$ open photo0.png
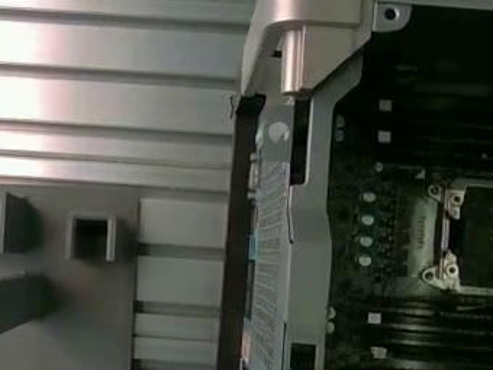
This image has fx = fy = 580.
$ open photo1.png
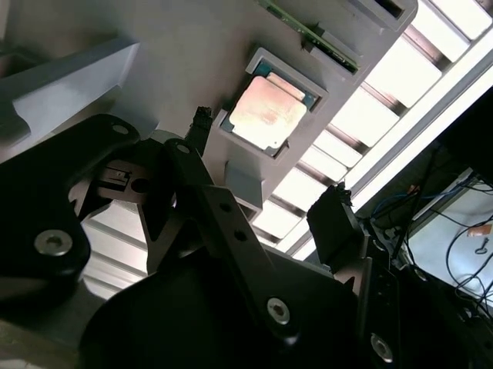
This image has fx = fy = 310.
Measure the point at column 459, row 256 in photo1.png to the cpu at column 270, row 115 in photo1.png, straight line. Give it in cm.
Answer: Looks like 146.8 cm.
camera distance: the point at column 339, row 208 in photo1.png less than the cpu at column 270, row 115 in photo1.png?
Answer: Yes.
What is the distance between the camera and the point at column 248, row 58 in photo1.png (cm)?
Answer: Close to 20.3 cm.
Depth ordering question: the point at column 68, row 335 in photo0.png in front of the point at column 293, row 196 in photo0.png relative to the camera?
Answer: No.
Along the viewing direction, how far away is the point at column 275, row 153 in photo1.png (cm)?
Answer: It's 23.0 cm away.
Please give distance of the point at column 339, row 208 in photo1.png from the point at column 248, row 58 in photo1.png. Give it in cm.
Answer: 12.3 cm or so.
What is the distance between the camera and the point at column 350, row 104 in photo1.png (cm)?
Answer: I'd say 22.7 cm.
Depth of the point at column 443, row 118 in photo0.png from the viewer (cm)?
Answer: Roughly 40.0 cm from the viewpoint.
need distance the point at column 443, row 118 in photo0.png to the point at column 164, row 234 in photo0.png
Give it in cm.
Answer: My estimate is 19.9 cm.
